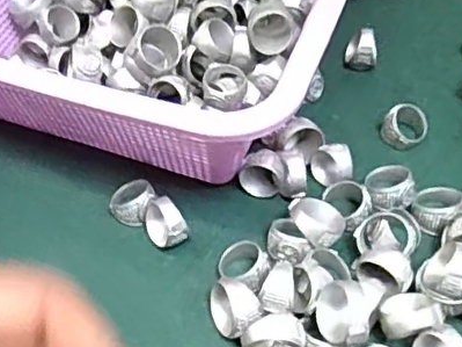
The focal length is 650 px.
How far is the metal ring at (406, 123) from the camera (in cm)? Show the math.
Edges: (379, 126), (428, 126)
Physical span ≈ 2.8 cm
Apparent span = 428 - 379 = 49 px
Depth = focal length * physical span / apparent span = 650 * 2.8 / 49 = 37.1 cm
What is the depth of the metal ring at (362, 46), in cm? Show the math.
Edges: (362, 27), (362, 71)
Physical span ≈ 2.8 cm
Apparent span = 71 - 27 = 44 px
Depth = focal length * physical span / apparent span = 650 * 2.8 / 44 = 41.4 cm
